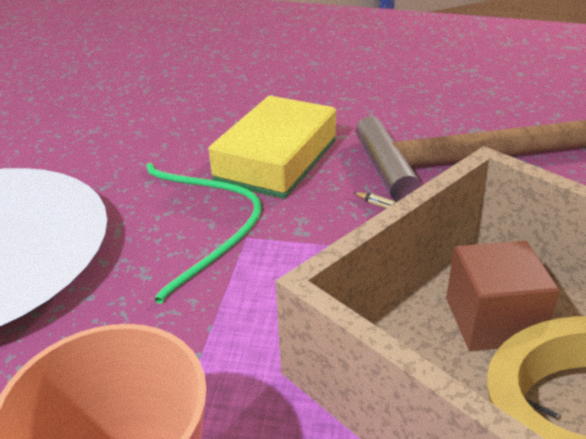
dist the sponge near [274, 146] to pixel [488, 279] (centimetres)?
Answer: Straight line: 23.3 centimetres.
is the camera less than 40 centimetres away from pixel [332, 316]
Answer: Yes.
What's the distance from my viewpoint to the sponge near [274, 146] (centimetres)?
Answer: Maybe 52.4 centimetres.
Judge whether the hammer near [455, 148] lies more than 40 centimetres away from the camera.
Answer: Yes.
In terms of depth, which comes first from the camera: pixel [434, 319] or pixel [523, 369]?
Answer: Looks like pixel [523, 369].
